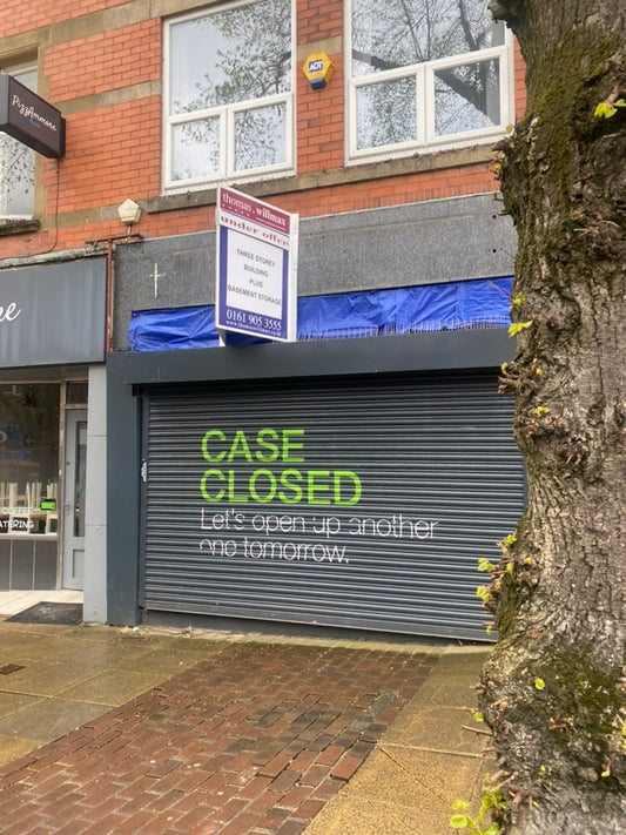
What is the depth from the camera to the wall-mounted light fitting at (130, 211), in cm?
764.1
